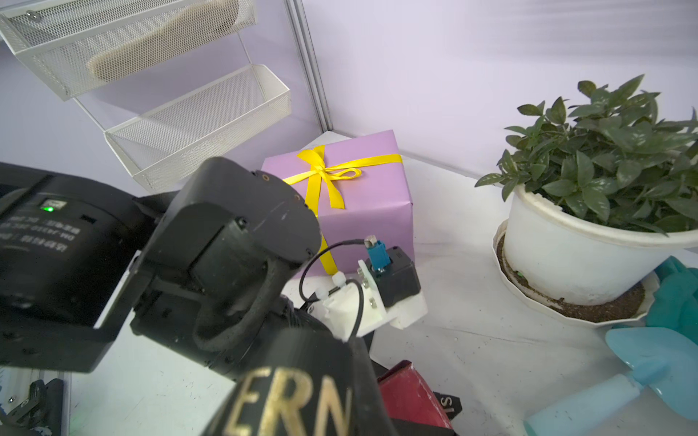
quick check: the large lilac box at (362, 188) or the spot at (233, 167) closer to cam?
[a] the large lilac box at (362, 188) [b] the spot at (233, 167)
[b] the spot at (233, 167)
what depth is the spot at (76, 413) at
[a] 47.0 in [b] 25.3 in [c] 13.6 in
[c] 13.6 in
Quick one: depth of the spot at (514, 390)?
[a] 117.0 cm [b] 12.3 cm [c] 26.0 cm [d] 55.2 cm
[c] 26.0 cm
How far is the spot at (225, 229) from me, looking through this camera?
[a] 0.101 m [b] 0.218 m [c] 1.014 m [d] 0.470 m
[a] 0.101 m
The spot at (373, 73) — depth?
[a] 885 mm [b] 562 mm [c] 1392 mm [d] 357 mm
[b] 562 mm
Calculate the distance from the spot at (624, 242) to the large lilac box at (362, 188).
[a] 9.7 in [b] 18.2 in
[a] 9.7 in
